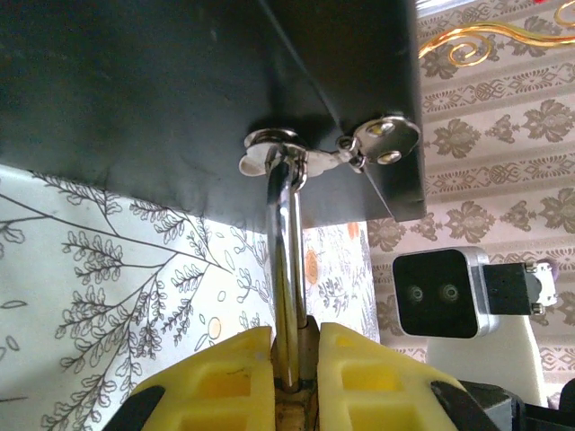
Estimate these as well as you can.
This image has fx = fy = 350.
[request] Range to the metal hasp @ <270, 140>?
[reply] 65 mm
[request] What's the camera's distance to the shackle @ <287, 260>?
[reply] 64 mm
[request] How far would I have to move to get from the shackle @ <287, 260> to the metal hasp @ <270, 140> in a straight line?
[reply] 22 mm
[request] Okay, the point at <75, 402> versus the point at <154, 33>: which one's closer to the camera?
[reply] the point at <154, 33>
